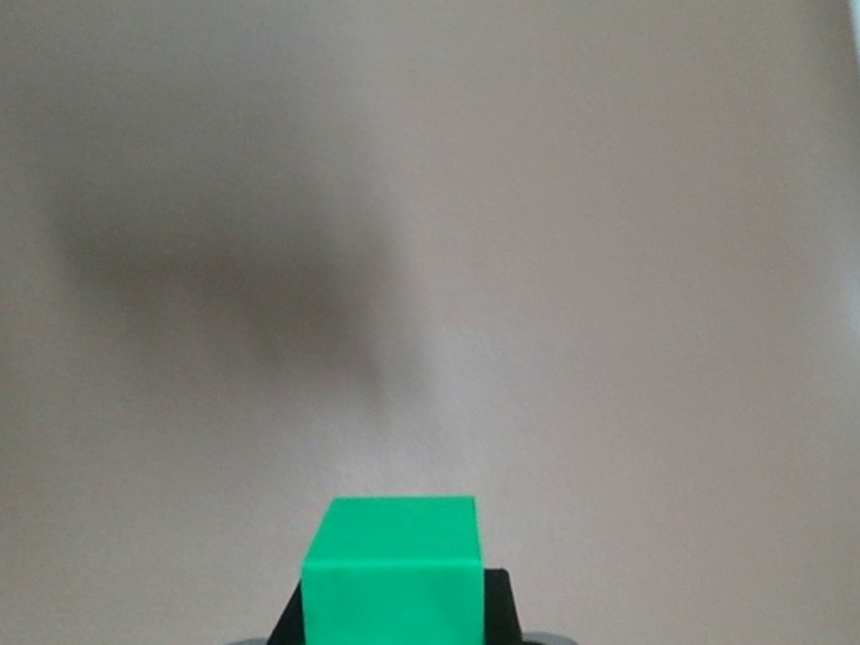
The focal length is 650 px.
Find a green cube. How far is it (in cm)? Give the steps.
Pixel: (393, 568)
Edges: (304, 609), (483, 609)
Apparent size = 483 - 304 = 179 px
Physical size ~ 3.5 cm
Distance = focal length * physical size / apparent size = 650 * 3.5 / 179 = 12.7 cm
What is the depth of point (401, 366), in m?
0.288
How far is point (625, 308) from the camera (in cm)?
30.3
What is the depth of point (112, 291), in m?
0.265
